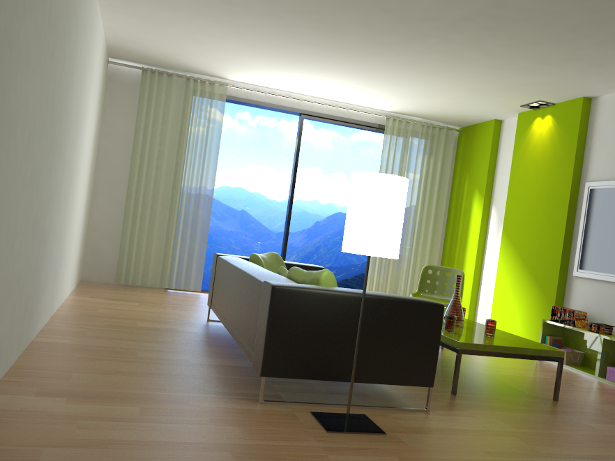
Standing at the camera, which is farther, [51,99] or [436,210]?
[436,210]

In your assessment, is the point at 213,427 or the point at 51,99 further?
the point at 51,99

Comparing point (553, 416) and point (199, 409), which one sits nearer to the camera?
point (199, 409)

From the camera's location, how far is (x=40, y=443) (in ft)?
7.61

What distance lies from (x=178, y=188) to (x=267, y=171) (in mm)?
6802

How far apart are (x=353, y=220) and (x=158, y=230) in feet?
16.0

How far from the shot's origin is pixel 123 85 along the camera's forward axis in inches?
292

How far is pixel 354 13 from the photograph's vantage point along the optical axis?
15.7ft

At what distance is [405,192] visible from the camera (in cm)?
301

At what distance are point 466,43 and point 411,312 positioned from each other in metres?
2.72

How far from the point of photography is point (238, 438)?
8.70ft

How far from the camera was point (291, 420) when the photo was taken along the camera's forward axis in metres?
2.99

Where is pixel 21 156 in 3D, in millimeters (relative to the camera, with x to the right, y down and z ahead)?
(-1319, -340, 2878)

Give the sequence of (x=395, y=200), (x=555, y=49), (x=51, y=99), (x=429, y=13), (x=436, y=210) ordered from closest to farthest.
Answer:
(x=395, y=200) < (x=51, y=99) < (x=429, y=13) < (x=555, y=49) < (x=436, y=210)

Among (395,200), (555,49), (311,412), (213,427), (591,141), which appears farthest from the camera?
(591,141)

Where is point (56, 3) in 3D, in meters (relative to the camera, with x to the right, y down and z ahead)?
(-1.32, -1.20, 3.31)

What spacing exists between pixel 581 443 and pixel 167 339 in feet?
9.33

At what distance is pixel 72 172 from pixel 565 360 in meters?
4.65

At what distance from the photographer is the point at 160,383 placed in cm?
335

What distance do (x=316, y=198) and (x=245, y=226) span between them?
175 centimetres

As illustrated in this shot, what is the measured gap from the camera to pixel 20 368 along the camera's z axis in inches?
130

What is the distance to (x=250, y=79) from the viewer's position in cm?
739

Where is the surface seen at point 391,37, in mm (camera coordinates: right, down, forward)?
(706, -1620, 5209)
